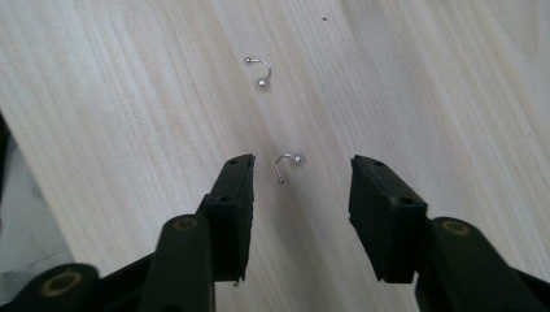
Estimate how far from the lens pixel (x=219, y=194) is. It's roughly 7.3 centimeters from the lens.
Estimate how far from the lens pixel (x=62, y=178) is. It's roughly 12.8 centimeters from the lens.
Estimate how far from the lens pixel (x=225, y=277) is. It's roughly 7.3 centimeters from the lens.
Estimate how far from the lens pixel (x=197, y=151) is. It's roughly 13.0 centimeters from the lens.
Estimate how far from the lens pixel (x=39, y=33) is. It's roughly 12.4 centimeters from the lens.
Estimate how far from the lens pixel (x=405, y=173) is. It's roughly 13.5 centimeters from the lens.
